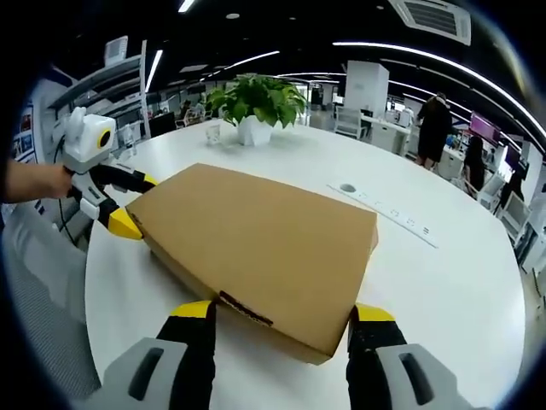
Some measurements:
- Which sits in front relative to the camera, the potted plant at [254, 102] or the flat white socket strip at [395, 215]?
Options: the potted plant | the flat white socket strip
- the flat white socket strip
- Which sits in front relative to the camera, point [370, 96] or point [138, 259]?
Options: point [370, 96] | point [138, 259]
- point [138, 259]
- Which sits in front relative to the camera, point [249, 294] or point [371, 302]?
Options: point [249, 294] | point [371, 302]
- point [249, 294]
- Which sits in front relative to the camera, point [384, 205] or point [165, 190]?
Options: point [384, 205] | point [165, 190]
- point [165, 190]
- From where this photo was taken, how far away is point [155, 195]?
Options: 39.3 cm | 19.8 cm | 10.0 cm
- 19.8 cm
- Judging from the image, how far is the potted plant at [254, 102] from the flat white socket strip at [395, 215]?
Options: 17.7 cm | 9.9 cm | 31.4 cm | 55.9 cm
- 55.9 cm
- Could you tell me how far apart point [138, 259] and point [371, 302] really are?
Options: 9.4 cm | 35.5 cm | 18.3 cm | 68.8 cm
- 35.5 cm
